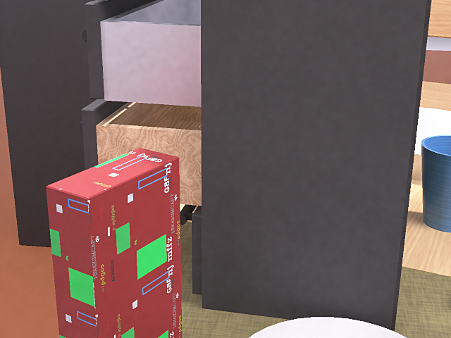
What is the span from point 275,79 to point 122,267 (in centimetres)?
18.9

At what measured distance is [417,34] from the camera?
0.505 metres

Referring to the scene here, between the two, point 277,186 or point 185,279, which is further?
point 185,279

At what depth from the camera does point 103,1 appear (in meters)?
0.573

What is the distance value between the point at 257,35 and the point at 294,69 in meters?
0.039

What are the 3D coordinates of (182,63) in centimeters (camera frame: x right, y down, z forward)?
(-3.5, -8.7, 56.4)

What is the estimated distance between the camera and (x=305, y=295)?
0.600 meters

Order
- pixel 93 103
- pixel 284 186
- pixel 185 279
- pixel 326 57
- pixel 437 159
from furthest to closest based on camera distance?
1. pixel 437 159
2. pixel 185 279
3. pixel 93 103
4. pixel 284 186
5. pixel 326 57

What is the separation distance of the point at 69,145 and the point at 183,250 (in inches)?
51.28

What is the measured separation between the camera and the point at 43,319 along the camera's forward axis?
1.729 metres

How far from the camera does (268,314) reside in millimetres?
615

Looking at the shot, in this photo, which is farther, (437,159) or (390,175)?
(437,159)

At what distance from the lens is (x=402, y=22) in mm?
504

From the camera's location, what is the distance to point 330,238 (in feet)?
1.890

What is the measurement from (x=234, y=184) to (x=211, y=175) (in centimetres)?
2.0

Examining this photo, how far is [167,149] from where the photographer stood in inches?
23.36

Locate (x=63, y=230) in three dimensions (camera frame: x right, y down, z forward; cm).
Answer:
(-10.5, 4.0, 44.7)

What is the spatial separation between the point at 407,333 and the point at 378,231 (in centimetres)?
10.1

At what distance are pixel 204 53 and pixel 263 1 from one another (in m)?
0.062

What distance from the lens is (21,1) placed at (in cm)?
183.7

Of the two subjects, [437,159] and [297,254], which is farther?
[437,159]

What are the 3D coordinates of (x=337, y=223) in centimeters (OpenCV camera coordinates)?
(9.3, 4.5, 57.0)

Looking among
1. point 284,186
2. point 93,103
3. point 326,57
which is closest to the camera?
point 326,57
